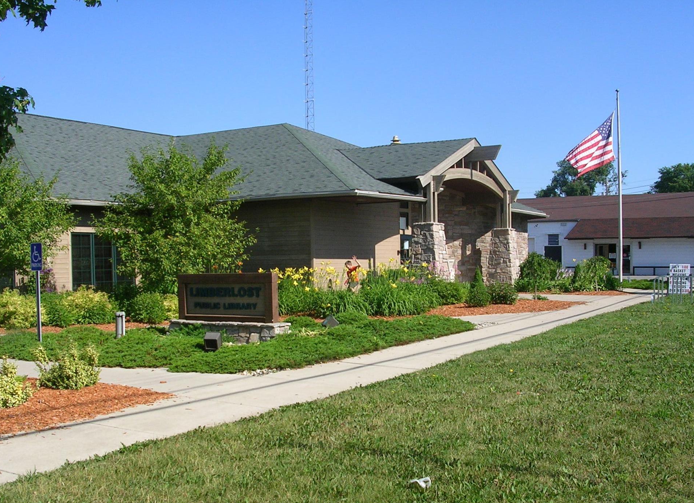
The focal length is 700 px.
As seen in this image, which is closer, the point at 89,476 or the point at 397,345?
the point at 89,476

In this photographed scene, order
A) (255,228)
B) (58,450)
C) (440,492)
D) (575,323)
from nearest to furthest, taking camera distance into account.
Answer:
1. (440,492)
2. (58,450)
3. (575,323)
4. (255,228)

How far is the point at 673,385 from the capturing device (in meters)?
8.10

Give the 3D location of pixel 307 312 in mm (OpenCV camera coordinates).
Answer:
(-986, 1536, 17522)

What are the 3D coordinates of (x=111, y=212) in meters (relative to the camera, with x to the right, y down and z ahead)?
(-6.30, -1.06, 18.56)

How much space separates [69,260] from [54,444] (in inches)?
508

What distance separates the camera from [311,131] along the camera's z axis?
85.5 feet

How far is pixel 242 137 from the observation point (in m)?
25.0

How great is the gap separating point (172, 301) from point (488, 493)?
13518 mm

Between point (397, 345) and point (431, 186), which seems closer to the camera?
point (397, 345)

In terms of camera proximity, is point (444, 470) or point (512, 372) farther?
point (512, 372)

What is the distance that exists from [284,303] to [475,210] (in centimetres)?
1440

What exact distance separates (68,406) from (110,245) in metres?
12.3

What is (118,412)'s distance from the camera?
25.1 feet

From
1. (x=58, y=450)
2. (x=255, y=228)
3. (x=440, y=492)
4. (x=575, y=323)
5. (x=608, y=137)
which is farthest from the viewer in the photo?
(x=608, y=137)

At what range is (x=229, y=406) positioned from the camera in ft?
25.9

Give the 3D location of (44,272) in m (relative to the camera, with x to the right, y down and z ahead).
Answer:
(-7.45, 0.51, 17.13)

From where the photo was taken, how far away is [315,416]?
7100 mm

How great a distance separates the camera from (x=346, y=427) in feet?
21.7

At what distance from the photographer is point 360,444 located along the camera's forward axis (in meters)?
6.02

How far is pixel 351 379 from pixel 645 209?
41.8 meters

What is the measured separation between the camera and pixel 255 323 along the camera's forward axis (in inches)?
508

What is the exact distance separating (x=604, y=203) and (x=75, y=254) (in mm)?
41136
